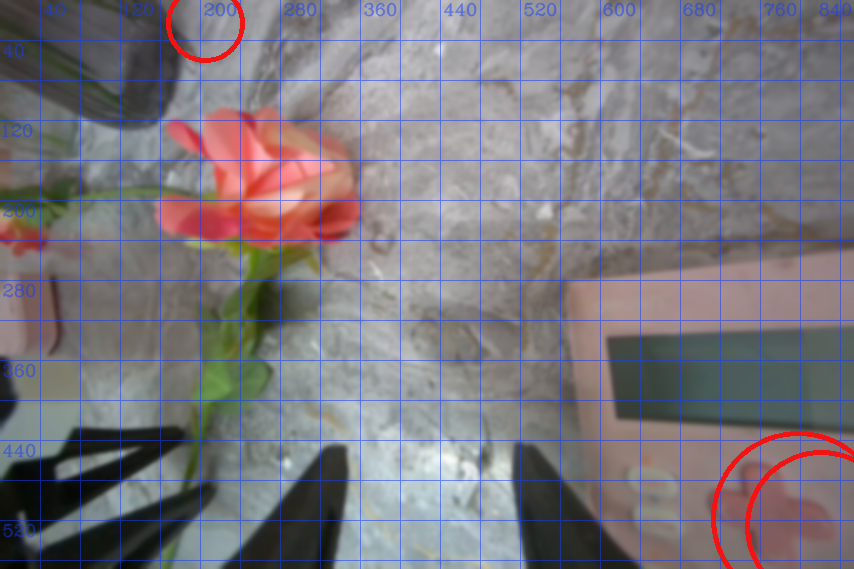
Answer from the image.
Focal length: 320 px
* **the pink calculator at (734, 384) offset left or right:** Right: 80 mm
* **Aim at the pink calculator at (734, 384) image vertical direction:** Up
